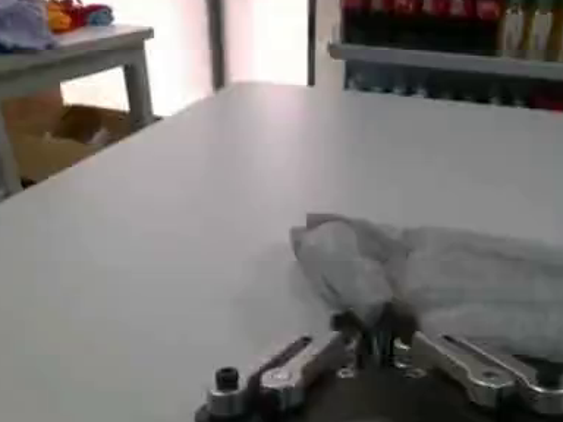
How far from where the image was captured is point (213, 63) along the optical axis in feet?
7.093

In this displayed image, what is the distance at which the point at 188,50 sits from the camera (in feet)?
7.321

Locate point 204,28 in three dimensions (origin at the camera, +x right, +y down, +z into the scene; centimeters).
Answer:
(-32.3, -78.2, 212.2)

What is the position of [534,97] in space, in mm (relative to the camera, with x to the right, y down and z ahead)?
(670, -302, 1206)

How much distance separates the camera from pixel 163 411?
17.7 centimetres

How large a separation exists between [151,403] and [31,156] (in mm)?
1516

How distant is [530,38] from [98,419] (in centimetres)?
118.6

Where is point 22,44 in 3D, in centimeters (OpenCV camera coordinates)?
(-41.9, -27.2, 84.4)

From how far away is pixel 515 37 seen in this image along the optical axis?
1060mm

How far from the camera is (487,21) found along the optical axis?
3.526 feet

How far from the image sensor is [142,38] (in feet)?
3.706

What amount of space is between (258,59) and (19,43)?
136.2cm

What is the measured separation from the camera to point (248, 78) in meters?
2.161

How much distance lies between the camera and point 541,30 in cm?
104.2

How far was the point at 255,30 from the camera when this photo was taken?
204.5cm
